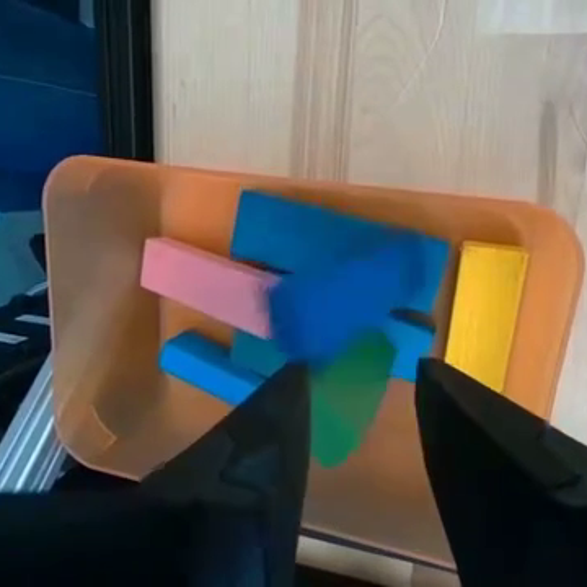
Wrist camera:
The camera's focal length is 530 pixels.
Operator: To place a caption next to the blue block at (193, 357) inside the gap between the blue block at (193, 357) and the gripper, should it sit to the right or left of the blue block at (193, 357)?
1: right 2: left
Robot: 1
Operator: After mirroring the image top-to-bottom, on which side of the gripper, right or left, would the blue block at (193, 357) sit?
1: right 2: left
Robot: 2
